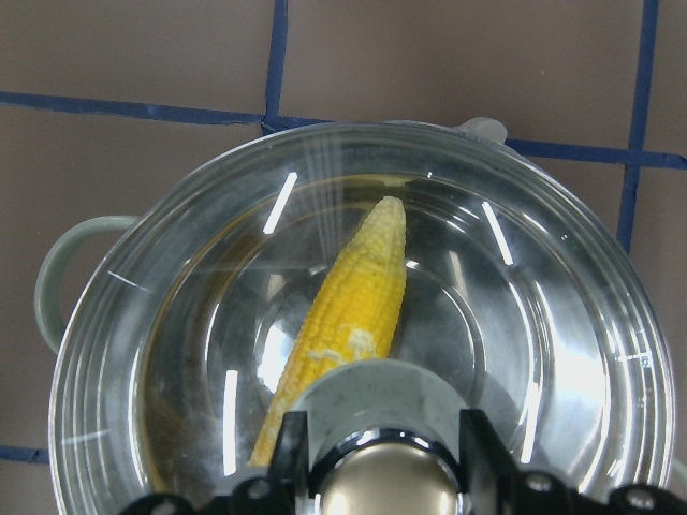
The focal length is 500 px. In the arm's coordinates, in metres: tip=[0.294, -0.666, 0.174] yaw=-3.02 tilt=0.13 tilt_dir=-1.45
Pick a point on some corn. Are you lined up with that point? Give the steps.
Corn: pixel (349, 326)
Going straight down, the gripper lands at: (382, 437)
Offset right in the picture ≈ -0.010 m
Offset up in the picture ≈ 0.026 m
Picture right, in the arm's axes = (cos(yaw), sin(yaw)) = (cos(-3.02), sin(-3.02)) = (-0.993, -0.121)
Picture up, in the arm's axes = (-sin(yaw), cos(yaw)) = (0.121, -0.993)
Move = offset right × picture right + offset up × picture up = -0.010 × (-0.993, -0.121) + 0.026 × (0.121, -0.993) = (0.013, -0.025) m
Target = tip + move = (0.294, -0.666) + (0.013, -0.025) = (0.307, -0.691) m
Distance to move = √(0.013² + (-0.025)²) = 0.028 m
Lined up (within 0.02 m)? 0.028 ≥ 0.02, so no
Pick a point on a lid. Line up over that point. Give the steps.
Lid: pixel (526, 310)
Going straight down, the gripper lands at: (382, 437)
Offset right in the picture ≈ 0.086 m
Offset up in the picture ≈ 0.029 m
Picture right, in the arm's axes = (cos(yaw), sin(yaw)) = (cos(-3.02), sin(-3.02)) = (-0.993, -0.121)
Picture up, in the arm's axes = (-sin(yaw), cos(yaw)) = (0.121, -0.993)
Move = offset right × picture right + offset up × picture up = 0.086 × (-0.993, -0.121) + 0.029 × (0.121, -0.993) = (-0.082, -0.039) m
Target = tip + move = (0.294, -0.666) + (-0.082, -0.039) = (0.212, -0.705) m
Distance to move = √((-0.082)² + (-0.039)²) = 0.091 m
Lined up before moving (within 0.02 m)? 0.091 ≥ 0.02, so no
